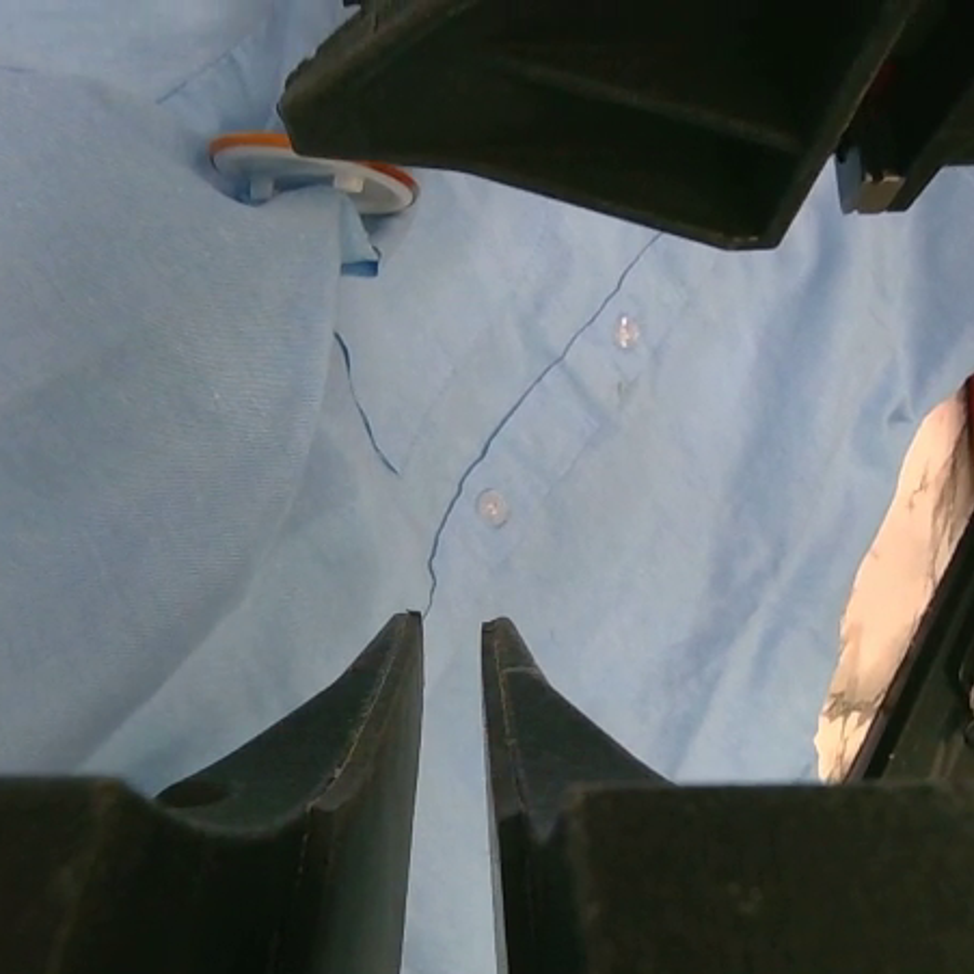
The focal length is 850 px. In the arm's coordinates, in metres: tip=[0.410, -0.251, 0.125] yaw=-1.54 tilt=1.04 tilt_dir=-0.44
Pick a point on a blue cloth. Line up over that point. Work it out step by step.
Blue cloth: pixel (128, 463)
Spot straight below the gripper: (260, 604)
Error right in the picture ~ -0.043 m
Error up in the picture ~ 0.031 m
Picture right, in the arm's axes = (cos(yaw), sin(yaw)) = (cos(-1.54), sin(-1.54)) = (0.031, -1.000)
Picture up, in the arm's axes = (-sin(yaw), cos(yaw)) = (1.000, 0.031)
Move = error right * picture right + error up * picture up = -0.043 * (0.031, -1.000) + 0.031 * (1.000, 0.031) = (0.030, 0.044) m
New position = tip + move = (0.410, -0.251) + (0.030, 0.044) = (0.440, -0.207) m
Length of the move = sqrt(0.030**2 + 0.044**2) = 0.053 m
Lined up before the move (within 0.02 m)? 0.053 >= 0.02, so no
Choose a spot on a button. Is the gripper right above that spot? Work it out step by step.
Button: pixel (493, 508)
Spot straight below the gripper: (260, 604)
Error right in the picture ~ 0.086 m
Error up in the picture ~ 0.026 m
Picture right, in the arm's axes = (cos(yaw), sin(yaw)) = (cos(-1.54), sin(-1.54)) = (0.031, -1.000)
Picture up, in the arm's axes = (-sin(yaw), cos(yaw)) = (1.000, 0.031)
Move = error right * picture right + error up * picture up = 0.086 * (0.031, -1.000) + 0.026 * (1.000, 0.031) = (0.029, -0.085) m
New position = tip + move = (0.410, -0.251) + (0.029, -0.085) = (0.439, -0.336) m
Length of the move = sqrt(0.029**2 + (-0.085)**2) = 0.090 m
Lined up (within 0.02 m)? 0.090 >= 0.02, so no
